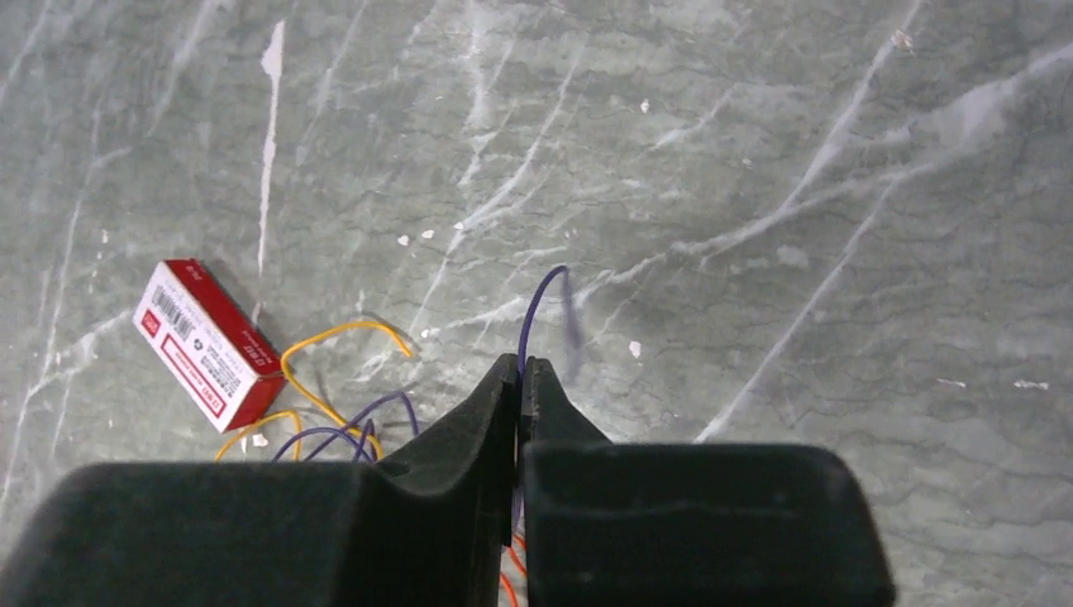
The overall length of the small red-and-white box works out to 7.5 centimetres.
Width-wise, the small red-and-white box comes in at 4.0 centimetres.
